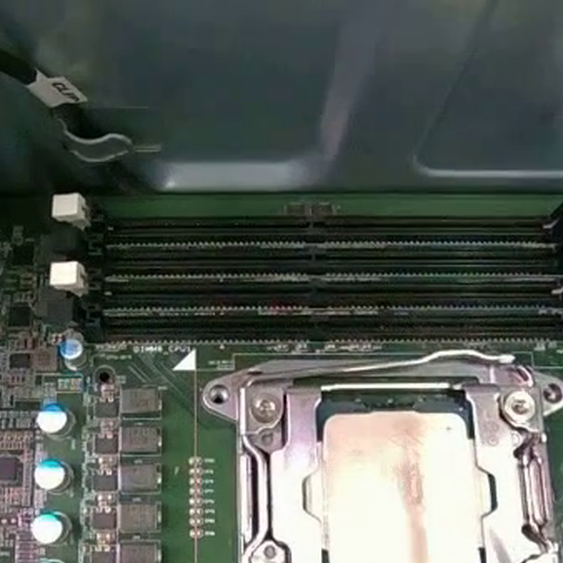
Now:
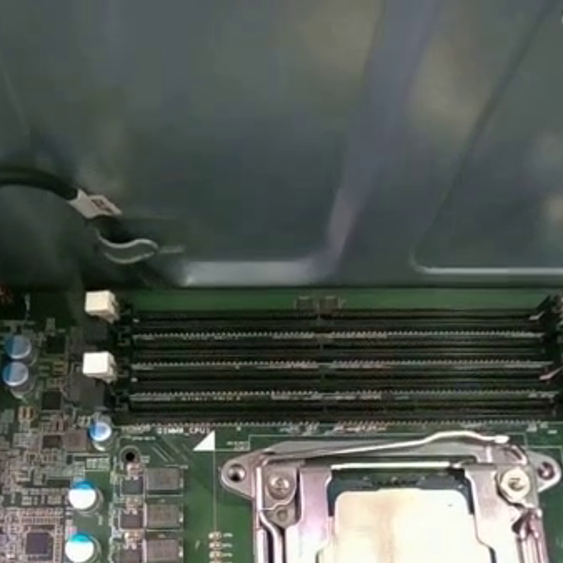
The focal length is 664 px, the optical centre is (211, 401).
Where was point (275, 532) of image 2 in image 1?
[260, 457]
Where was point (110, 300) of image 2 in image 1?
[80, 204]
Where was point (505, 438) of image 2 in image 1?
[510, 358]
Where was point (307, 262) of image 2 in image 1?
[298, 164]
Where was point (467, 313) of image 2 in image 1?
[474, 221]
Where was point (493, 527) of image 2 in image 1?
[494, 452]
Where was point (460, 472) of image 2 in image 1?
[461, 394]
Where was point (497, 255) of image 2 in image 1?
[510, 155]
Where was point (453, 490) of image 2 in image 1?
[453, 413]
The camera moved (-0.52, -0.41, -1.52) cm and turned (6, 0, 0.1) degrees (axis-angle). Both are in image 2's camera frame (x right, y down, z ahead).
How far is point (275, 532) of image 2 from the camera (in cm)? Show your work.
In image 1: (260, 457)
Lens distortion: small
Without the rotation = (260, 457) rotated by (-6, 0, -0.1) degrees = (261, 528)
Parallax in x = 261 − 275 = -14 px
Pixels from centre = 261 − 211 = 50 px
Depth = (focal length × move right − pixels from centre × move ahead) ÷ parallax = (664 × (-0.52) − 50 × (-1.52)) ÷ (-14) = (-345.28 − (-76)) ÷ (-14) = -269.28 ÷ (-14) = 19.2 cm
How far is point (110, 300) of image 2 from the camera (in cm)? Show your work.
In image 1: (80, 204)
Lens distortion: small
Without the rotation = (80, 204) rotated by (-6, 0, -0.1) degrees = (83, 278)
Parallax in x = 83 − 110 = -27 px
Pixels from centre = 83 − 211 = -128 px
Depth = (focal length × move right − pixels from centre × move ahead) ÷ parallax = (664 × (-0.52) − (-128) × (-1.52)) ÷ (-27) = (-345.28 − 194.56) ÷ (-27) = -539.84 ÷ (-27) = 20.0 cm
